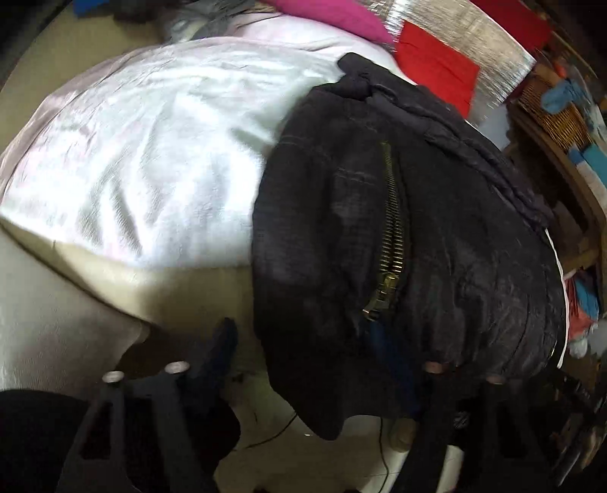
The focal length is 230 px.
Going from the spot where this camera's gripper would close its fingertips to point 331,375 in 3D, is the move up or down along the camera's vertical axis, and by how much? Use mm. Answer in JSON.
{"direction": "down", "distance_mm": 22}

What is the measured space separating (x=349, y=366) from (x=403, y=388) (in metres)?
0.044

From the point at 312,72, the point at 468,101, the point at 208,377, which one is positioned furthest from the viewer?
the point at 468,101

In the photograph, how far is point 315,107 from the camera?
0.518ft

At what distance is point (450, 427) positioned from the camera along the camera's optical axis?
3.9 centimetres

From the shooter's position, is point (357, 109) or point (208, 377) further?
point (357, 109)

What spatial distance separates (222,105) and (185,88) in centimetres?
7.2

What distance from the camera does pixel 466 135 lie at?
204 millimetres

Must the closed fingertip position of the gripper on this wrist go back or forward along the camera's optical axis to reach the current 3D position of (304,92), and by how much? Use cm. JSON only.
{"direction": "forward", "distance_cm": 6.8}

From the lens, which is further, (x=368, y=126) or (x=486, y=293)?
(x=368, y=126)

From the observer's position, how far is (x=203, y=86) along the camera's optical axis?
16.7 cm

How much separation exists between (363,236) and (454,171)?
163 millimetres

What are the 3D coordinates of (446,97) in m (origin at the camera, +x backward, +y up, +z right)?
(-0.585, 0.598, 0.531)

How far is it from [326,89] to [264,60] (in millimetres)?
167

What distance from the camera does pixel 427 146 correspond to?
0.203 meters

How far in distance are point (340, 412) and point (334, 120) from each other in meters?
0.194

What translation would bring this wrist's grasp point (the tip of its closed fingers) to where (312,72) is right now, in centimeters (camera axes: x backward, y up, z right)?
(-12.5, 30.1, 1.3)

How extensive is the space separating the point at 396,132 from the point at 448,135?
78 millimetres

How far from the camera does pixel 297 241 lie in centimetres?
10.6

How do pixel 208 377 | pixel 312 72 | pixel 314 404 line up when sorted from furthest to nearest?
1. pixel 312 72
2. pixel 314 404
3. pixel 208 377

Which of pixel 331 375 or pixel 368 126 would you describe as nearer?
pixel 331 375

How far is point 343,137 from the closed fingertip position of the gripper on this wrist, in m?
0.126

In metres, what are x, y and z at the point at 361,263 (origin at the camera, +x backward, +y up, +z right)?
(-0.114, -0.002, 0.029)

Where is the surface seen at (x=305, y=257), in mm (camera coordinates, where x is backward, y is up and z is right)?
(-105, 1, 1)

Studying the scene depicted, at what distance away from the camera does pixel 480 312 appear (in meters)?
0.122

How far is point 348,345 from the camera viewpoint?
10.4 cm

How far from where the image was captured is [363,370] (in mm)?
104
